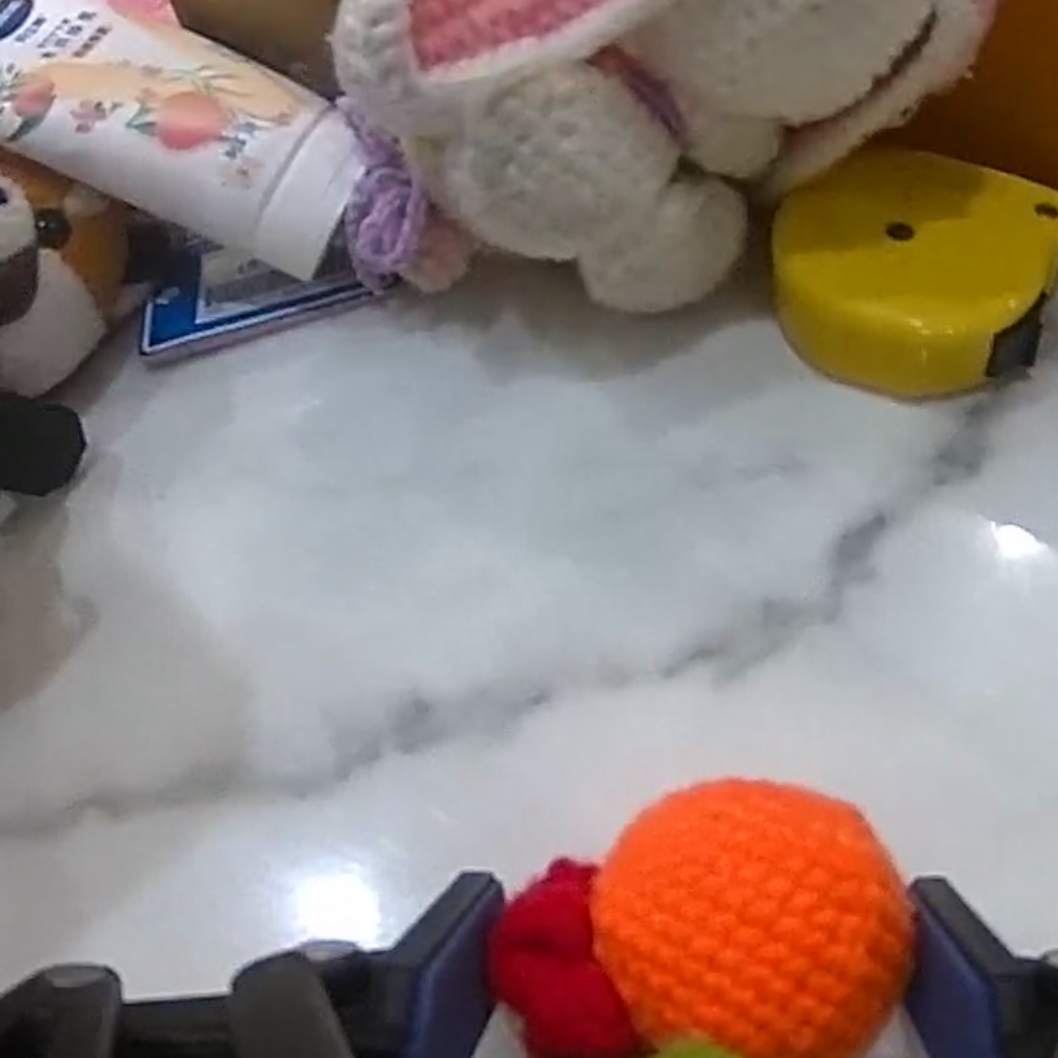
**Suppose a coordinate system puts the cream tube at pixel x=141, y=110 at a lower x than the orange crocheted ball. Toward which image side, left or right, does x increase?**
right

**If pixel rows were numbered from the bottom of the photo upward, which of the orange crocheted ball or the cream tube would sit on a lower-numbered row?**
the orange crocheted ball

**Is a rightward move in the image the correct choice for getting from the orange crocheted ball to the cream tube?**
no

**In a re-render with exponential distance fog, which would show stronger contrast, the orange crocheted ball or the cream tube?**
the orange crocheted ball

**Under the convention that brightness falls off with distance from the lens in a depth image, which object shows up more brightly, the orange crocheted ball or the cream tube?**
the orange crocheted ball

